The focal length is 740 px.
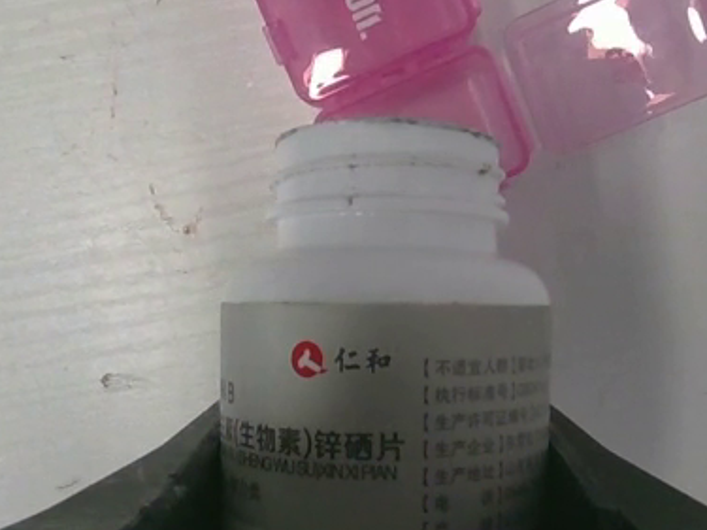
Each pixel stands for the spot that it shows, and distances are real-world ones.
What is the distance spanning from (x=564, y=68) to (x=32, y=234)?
127 millimetres

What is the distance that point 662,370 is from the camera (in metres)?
0.169

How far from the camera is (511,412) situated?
9.6 centimetres

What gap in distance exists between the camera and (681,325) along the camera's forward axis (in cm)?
16.8

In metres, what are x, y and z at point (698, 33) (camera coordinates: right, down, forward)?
(0.064, -0.043, 0.136)

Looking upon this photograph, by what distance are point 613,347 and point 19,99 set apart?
15.0cm

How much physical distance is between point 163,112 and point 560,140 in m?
0.090

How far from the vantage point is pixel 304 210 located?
103 mm

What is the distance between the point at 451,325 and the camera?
91 mm

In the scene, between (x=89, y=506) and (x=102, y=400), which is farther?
(x=102, y=400)

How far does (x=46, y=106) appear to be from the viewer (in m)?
0.176

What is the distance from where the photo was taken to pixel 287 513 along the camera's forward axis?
9.2cm

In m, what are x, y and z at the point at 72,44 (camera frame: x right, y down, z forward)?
(-0.064, -0.050, 0.174)

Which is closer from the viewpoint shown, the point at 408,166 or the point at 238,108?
the point at 408,166

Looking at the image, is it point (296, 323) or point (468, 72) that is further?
point (468, 72)

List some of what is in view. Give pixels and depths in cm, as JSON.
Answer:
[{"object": "bottle", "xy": [387, 391], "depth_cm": 8.9}]

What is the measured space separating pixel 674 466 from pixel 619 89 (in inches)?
3.63

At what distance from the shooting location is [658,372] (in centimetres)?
16.9
